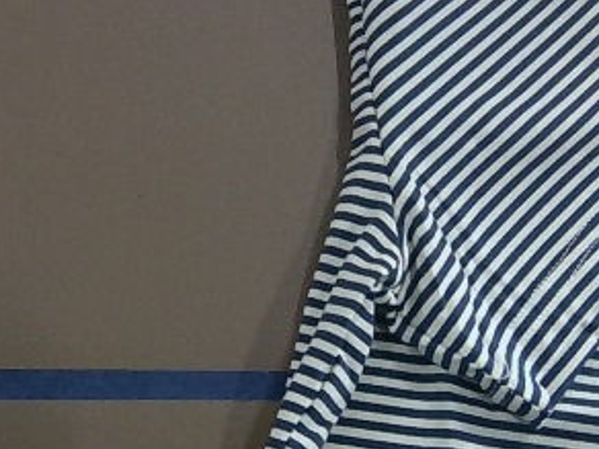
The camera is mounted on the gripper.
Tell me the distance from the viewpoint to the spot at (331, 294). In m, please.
0.314 metres
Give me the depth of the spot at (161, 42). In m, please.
0.351 metres
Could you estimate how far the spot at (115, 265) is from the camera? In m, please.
0.318 metres
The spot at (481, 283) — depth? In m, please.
0.339 metres
